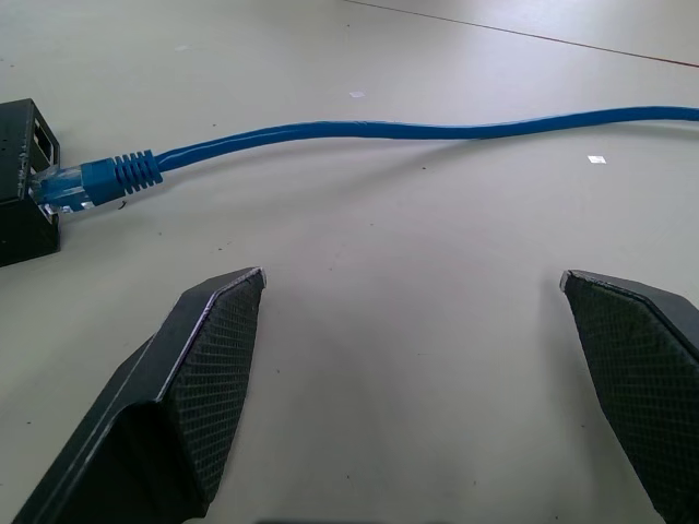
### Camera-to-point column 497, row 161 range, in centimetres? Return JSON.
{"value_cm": 14.2}

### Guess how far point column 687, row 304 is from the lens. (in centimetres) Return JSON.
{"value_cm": 7.2}

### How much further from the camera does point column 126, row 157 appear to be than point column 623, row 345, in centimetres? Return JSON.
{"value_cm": 4.4}

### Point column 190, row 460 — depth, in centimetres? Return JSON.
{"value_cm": 6.2}

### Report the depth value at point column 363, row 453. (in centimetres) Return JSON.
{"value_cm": 8.5}

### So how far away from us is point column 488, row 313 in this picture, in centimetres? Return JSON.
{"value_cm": 10.5}

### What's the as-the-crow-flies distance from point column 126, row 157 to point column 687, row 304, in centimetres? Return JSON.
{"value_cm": 13.5}

